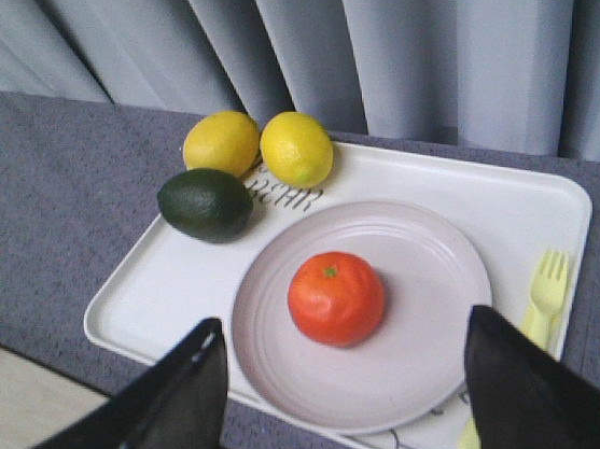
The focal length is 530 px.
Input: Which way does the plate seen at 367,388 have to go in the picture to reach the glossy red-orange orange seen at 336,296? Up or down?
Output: up
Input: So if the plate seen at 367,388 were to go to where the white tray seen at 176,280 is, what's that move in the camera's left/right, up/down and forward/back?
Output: left 17 cm; up 6 cm; forward 11 cm
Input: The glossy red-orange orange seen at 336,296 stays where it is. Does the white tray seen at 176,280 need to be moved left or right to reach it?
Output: right
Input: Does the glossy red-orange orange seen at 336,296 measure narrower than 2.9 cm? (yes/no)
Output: no
